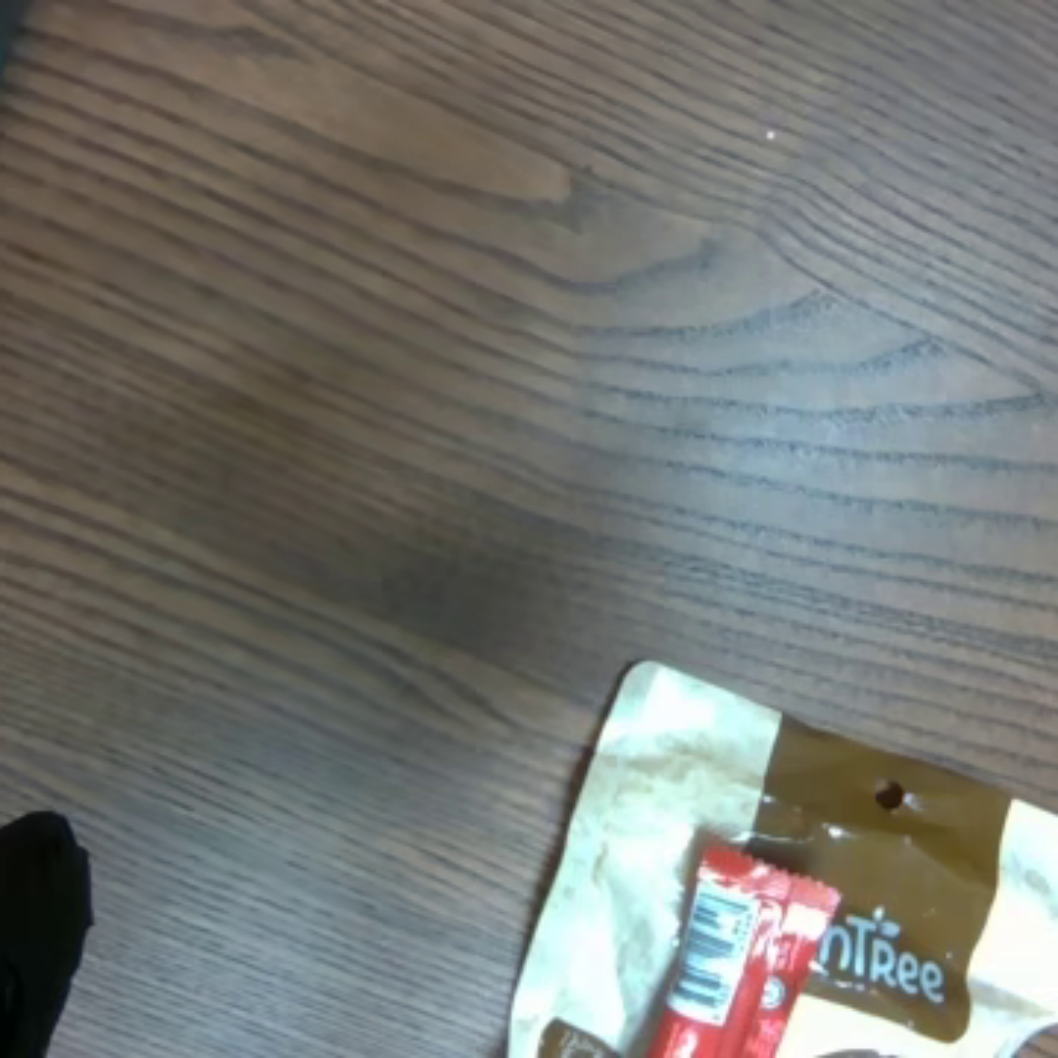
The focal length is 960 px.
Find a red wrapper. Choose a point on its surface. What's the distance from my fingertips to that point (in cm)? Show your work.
Where the fingertips would meet: at (564, 870), depth ≈ 9.5 cm
Red wrapper: at (762, 909), depth ≈ 23.0 cm
Ahead = object depth - fingertip depth = 23.0 - 9.5 = 13.5 cm
Right of the fingertips ≈ 4.7 cm
Down from the fingertips ≈ 5.7 cm
Straight-line distance = √(ahead² + right² + down²) = √(13.5² + 4.7² + 5.7²) = 15.4 cm
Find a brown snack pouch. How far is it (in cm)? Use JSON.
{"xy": [959, 868], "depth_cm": 25.6}
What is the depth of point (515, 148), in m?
0.234
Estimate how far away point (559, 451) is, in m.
0.245
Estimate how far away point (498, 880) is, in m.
0.261
